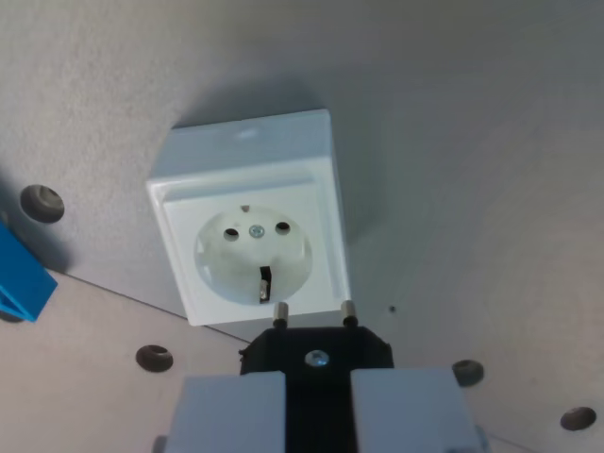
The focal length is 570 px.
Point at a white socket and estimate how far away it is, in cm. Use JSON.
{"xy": [243, 191], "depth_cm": 18.2}
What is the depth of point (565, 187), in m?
0.233
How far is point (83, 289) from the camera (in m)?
0.262
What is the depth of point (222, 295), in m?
0.201
